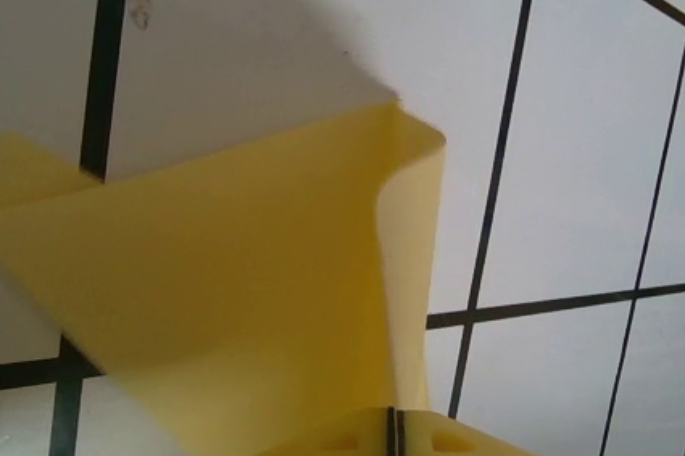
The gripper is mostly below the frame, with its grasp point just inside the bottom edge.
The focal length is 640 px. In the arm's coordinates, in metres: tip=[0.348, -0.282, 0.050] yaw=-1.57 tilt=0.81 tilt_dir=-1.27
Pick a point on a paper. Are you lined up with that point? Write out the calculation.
Paper: pixel (245, 282)
Going straight down, the gripper lands at: (254, 359)
Offset right in the picture ≈ -0.001 m
Offset up in the picture ≈ 0.016 m
Picture right, in the arm's axes = (cos(yaw), sin(yaw)) = (cos(-1.57), sin(-1.57)) = (0.001, -1.000)
Picture up, in the arm's axes = (-sin(yaw), cos(yaw)) = (1.000, 0.001)
Move = offset right × picture right + offset up × picture up = -0.001 × (0.001, -1.000) + 0.016 × (1.000, 0.001) = (0.016, 0.001) m
New position = tip + move = (0.348, -0.282) + (0.016, 0.001) = (0.364, -0.281) m
Length of the move = √(0.016² + 0.001²) = 0.016 m
Lined up (within 0.02 m)? 0.016 < 0.02, so yes
